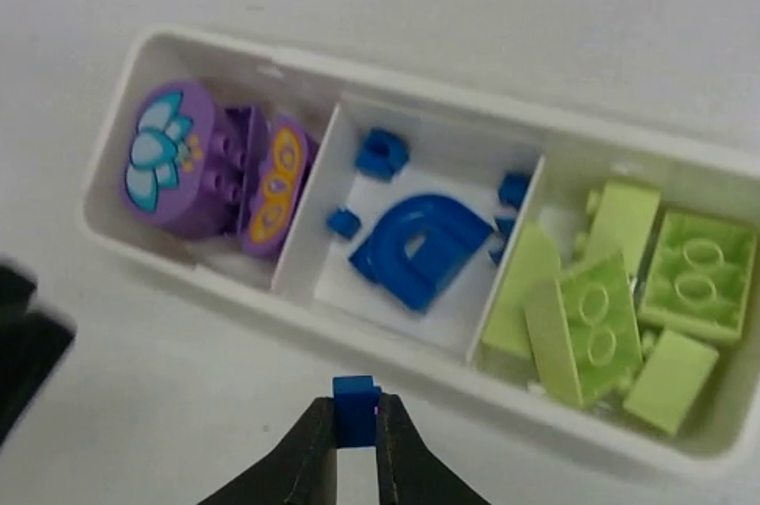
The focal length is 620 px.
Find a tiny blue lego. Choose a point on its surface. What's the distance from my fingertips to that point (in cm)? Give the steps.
Where the fingertips would meet: at (359, 410), depth ≈ 14.9 cm
Tiny blue lego: at (383, 155), depth ≈ 27.2 cm
Ahead = object depth − fingertip depth = 27.2 − 14.9 = 12.3 cm
Right of the fingertips ≈ 0.6 cm
Down from the fingertips ≈ -9.6 cm
Straight-line distance = √(ahead² + right² + down²) = √(12.3² + 0.6² + (-9.6)²) = 15.6 cm
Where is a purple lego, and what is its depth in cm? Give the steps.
Position in the image: (286, 169)
Edge pixels: (256, 254), (299, 125)
Size in pixels = √((299 − 256)² + (254 − 125)²) = 136 px
True size ≈ 5.7 cm
Depth = focal length × true size / size in pixels = 620 × 5.7 / 136 = 26.0 cm
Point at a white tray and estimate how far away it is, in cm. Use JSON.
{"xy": [465, 134], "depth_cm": 23.5}
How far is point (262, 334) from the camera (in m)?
0.30
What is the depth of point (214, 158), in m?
0.26
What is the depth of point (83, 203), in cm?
26.4
